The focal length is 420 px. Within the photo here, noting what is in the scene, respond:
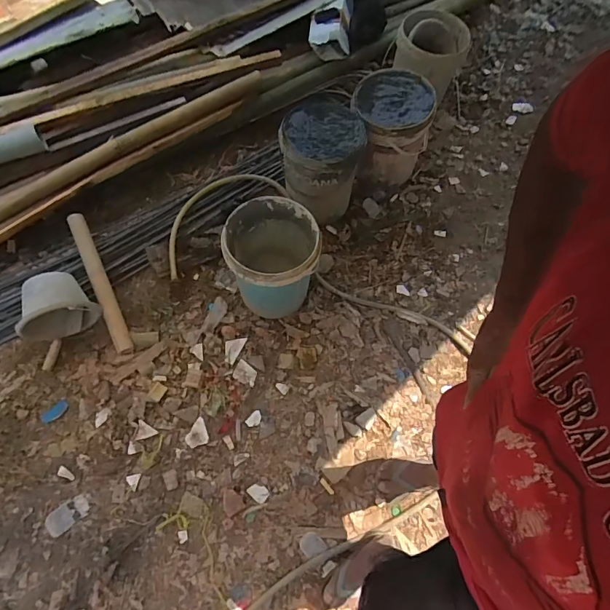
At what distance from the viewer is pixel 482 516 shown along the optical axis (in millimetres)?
403

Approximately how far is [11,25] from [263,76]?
121.1 cm

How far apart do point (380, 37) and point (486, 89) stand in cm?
60.8

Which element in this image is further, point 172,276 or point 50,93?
point 50,93

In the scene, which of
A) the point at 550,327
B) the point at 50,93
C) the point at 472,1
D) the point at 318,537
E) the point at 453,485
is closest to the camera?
the point at 550,327

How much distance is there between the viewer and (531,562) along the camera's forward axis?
1.146ft

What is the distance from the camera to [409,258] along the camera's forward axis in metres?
1.756

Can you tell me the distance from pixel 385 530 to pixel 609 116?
1.320 metres

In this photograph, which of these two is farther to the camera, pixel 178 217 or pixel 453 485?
pixel 178 217

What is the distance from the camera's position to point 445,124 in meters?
2.002

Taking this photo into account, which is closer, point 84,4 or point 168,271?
point 168,271

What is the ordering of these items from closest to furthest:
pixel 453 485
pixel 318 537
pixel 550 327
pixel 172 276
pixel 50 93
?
1. pixel 550 327
2. pixel 453 485
3. pixel 318 537
4. pixel 172 276
5. pixel 50 93

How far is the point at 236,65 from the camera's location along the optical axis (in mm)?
1889

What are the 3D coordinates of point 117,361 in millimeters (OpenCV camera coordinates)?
(-703, 212, 1572)

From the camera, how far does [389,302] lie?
5.505 ft

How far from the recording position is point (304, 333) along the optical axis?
5.260ft

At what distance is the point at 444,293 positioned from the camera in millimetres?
1698

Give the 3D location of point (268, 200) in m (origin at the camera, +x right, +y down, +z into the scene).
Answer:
(-0.126, -0.357, 1.432)

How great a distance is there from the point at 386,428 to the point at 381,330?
36.5 cm

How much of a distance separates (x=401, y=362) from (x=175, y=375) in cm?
84.5

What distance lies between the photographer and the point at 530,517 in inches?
13.60

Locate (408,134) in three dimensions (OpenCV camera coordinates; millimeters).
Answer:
(381, -631, 1549)

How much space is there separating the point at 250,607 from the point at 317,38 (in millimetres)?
2215
